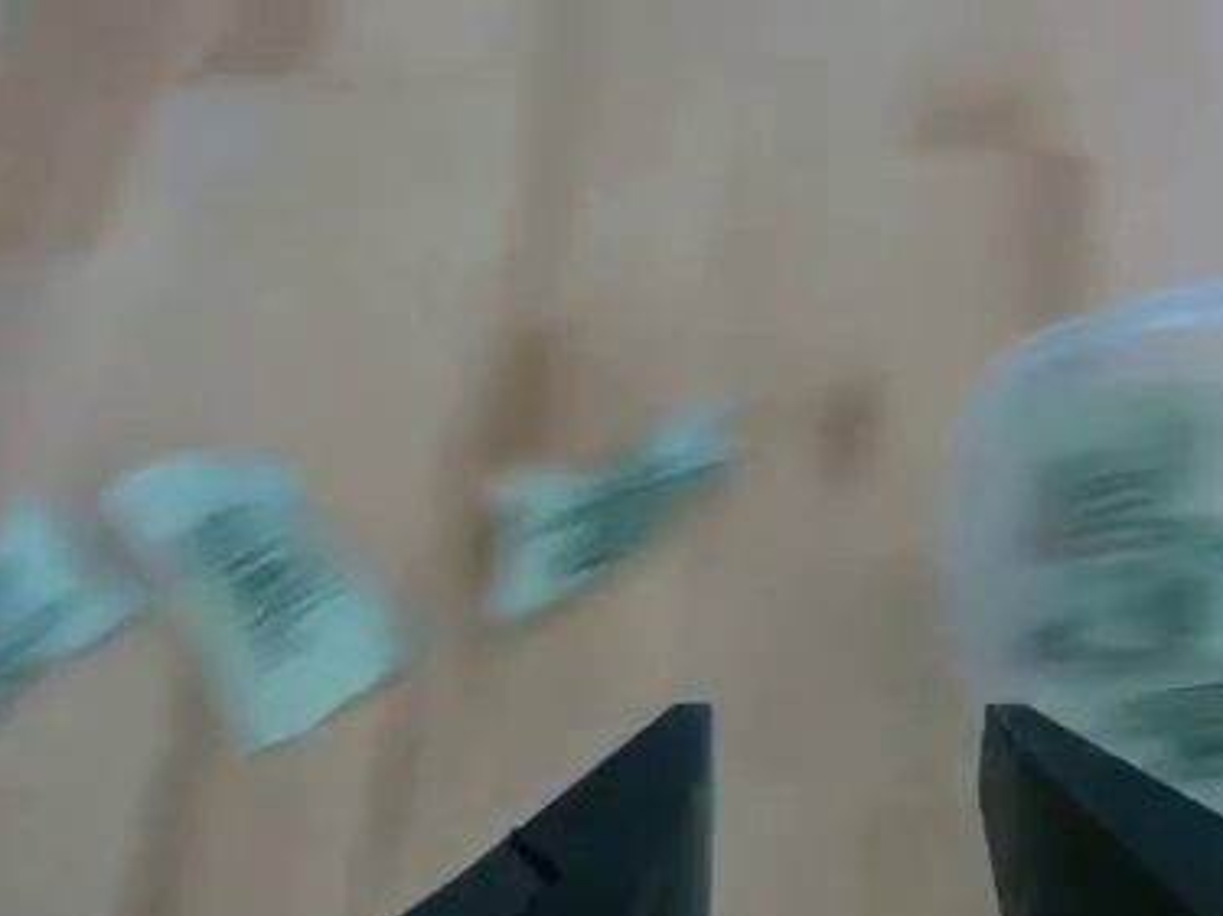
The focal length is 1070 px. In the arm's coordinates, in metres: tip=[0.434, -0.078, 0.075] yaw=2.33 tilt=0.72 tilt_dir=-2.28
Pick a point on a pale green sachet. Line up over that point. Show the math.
Pale green sachet: at (278, 604)
Going straight down, the gripper lands at: (868, 846)
Offset right in the image ≈ -0.109 m
Offset up in the image ≈ 0.044 m
Image right, in the arm's axes = (cos(yaw), sin(yaw)) = (cos(2.33), sin(2.33)) = (-0.688, 0.725)
Image up, in the arm's axes = (-sin(yaw), cos(yaw)) = (-0.725, -0.688)
Move = offset right × image right + offset up × image up = -0.109 × (-0.688, 0.725) + 0.044 × (-0.725, -0.688) = (0.043, -0.109) m
Target = tip + move = (0.434, -0.078) + (0.043, -0.109) = (0.477, -0.187) m
Distance to move = √(0.043² + (-0.109)²) = 0.117 m
Lined up before the move (within 0.02 m)? 0.117 ≥ 0.02, so no
